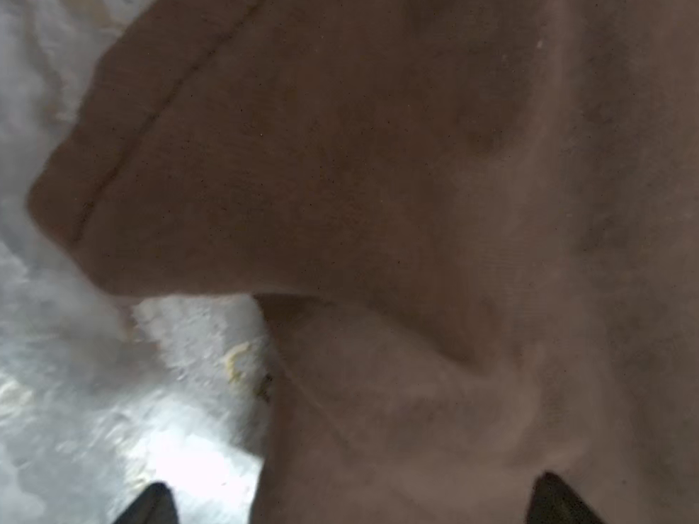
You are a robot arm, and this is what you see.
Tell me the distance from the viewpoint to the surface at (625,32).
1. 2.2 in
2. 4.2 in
2
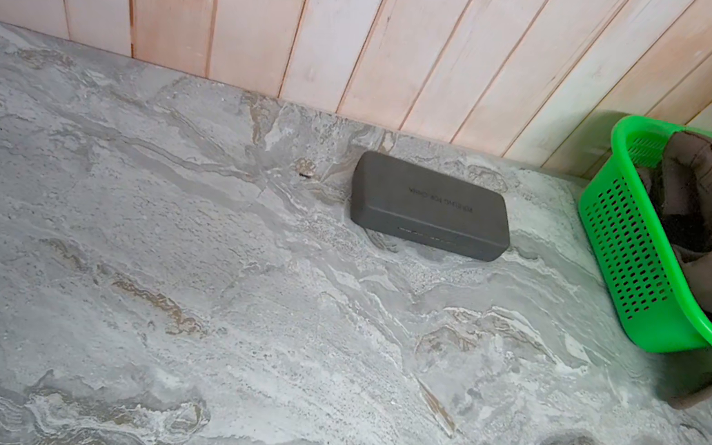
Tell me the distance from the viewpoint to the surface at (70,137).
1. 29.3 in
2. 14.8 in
2
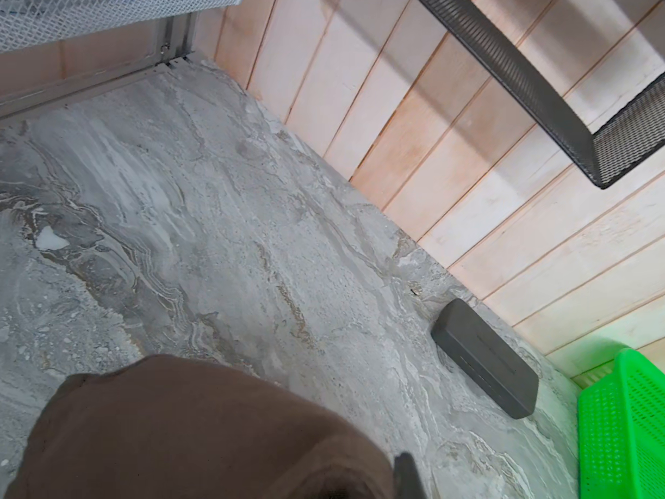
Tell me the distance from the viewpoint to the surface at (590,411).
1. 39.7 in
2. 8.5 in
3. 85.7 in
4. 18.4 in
4
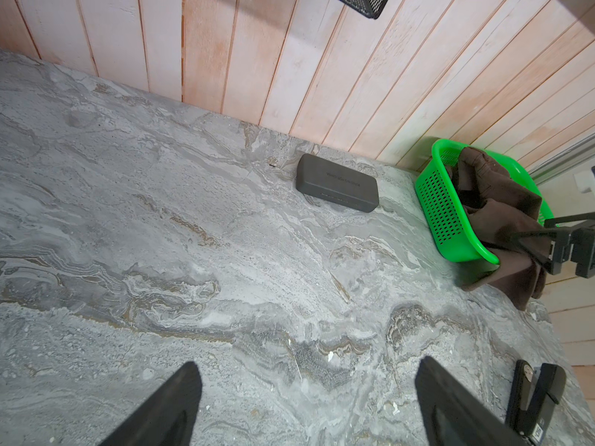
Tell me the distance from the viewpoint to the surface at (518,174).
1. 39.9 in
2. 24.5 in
2
